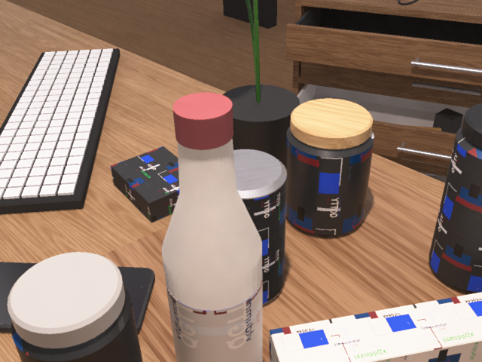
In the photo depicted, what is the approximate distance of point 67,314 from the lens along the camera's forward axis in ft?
0.930

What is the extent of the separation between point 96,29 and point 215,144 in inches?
114.06

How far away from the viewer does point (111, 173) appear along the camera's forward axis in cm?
65.1

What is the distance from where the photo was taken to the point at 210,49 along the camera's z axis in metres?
2.693

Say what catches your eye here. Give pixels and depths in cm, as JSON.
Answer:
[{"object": "box", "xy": [150, 182], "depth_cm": 58.8}, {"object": "keyboard", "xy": [55, 131], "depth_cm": 70.3}]

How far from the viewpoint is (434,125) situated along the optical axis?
1.508 metres

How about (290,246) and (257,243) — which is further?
(290,246)

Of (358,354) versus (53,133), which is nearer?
(358,354)

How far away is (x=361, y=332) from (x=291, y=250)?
140 mm

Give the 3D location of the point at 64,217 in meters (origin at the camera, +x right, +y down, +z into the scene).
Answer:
(-0.186, 0.038, 0.585)

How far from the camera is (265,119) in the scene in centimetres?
58.1

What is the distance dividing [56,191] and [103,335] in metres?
0.337

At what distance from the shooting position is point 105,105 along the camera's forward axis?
2.525ft

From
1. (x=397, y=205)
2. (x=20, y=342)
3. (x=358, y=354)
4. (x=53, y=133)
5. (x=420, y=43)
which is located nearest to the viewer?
(x=20, y=342)

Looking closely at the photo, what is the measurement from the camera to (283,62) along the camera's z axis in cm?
253.6

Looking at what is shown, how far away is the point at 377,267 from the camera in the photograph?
511 millimetres

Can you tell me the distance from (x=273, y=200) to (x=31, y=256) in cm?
26.2

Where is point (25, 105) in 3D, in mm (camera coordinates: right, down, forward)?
(-295, -103, 764)
